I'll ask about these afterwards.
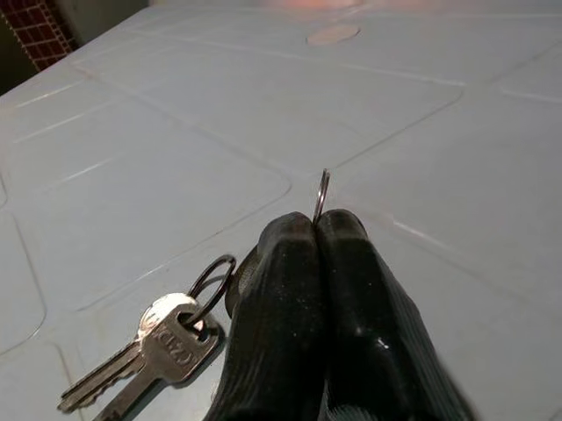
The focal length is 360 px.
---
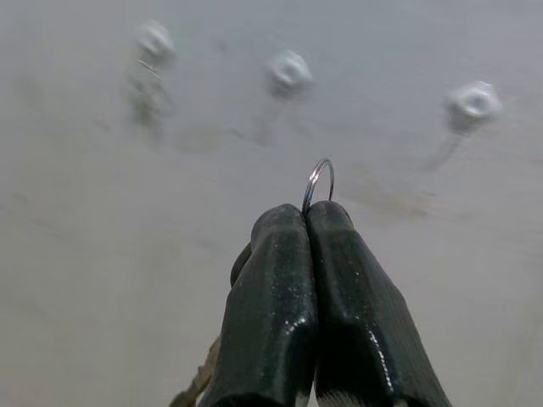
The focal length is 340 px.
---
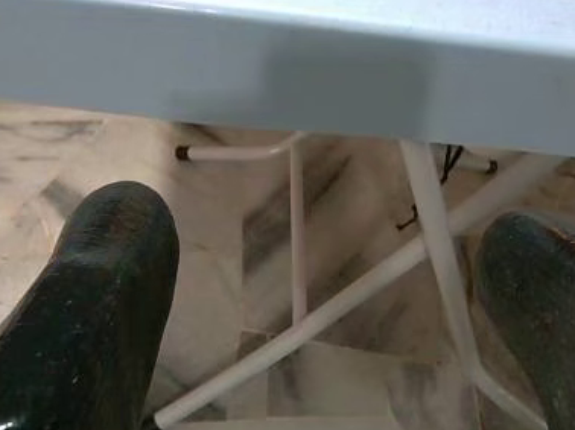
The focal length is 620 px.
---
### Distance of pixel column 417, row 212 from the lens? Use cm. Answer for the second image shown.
43.3

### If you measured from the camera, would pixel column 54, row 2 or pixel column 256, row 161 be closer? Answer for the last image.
pixel column 54, row 2

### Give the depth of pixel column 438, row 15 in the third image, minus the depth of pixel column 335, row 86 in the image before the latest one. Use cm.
-25.6

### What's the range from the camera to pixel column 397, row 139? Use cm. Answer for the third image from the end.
16.5

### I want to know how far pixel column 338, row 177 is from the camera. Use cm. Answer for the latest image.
106.1

